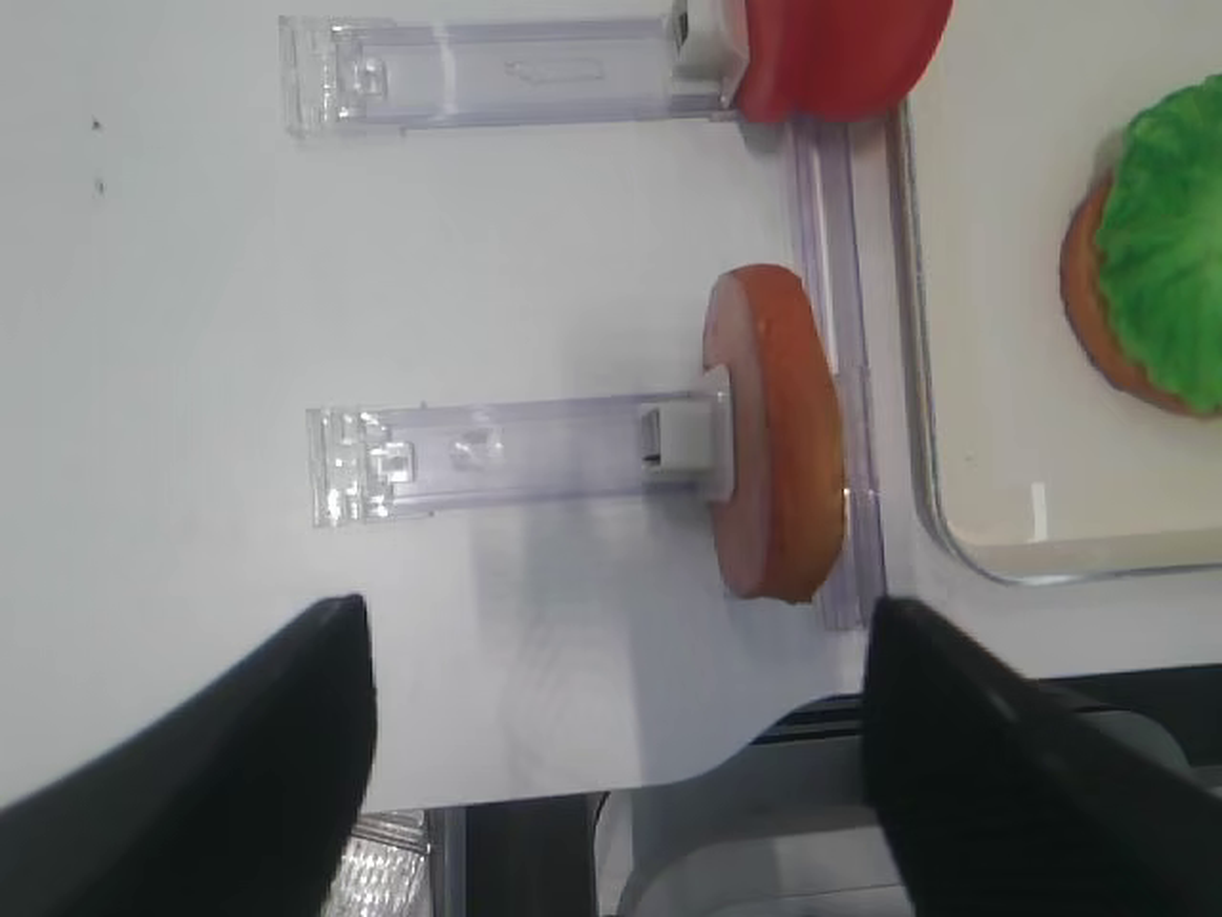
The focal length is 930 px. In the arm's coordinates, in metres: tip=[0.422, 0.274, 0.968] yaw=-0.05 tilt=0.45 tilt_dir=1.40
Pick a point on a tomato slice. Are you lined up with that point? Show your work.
Tomato slice: at (829, 58)
Spot straight below the gripper: (579, 540)
Error right in the image: about 0.071 m
Error up in the image: about 0.140 m
Image right, in the arm's axes = (cos(yaw), sin(yaw)) = (cos(-0.05), sin(-0.05)) = (0.999, -0.050)
Image up, in the arm's axes = (-sin(yaw), cos(yaw)) = (0.050, 0.999)
Move = error right * image right + error up * image up = 0.071 * (0.999, -0.050) + 0.140 * (0.050, 0.999) = (0.078, 0.136) m
New position = tip + move = (0.422, 0.274) + (0.078, 0.136) = (0.500, 0.410) m
Length of the move = sqrt(0.078^2 + 0.136^2) = 0.157 m
Lined up (within 0.02 m)? 0.157 >= 0.02, so no
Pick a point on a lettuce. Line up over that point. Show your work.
Lettuce: at (1159, 230)
Spot straight below the gripper: (579, 540)
Error right in the image: about 0.193 m
Error up in the image: about 0.102 m
Image right, in the arm's axes = (cos(yaw), sin(yaw)) = (cos(-0.05), sin(-0.05)) = (0.999, -0.050)
Image up, in the arm's axes = (-sin(yaw), cos(yaw)) = (0.050, 0.999)
Move = error right * image right + error up * image up = 0.193 * (0.999, -0.050) + 0.102 * (0.050, 0.999) = (0.198, 0.092) m
New position = tip + move = (0.422, 0.274) + (0.198, 0.092) = (0.620, 0.366) m
Length of the move = sqrt(0.198^2 + 0.092^2) = 0.218 m
Already lined up (within 0.02 m)? 0.218 >= 0.02, so no
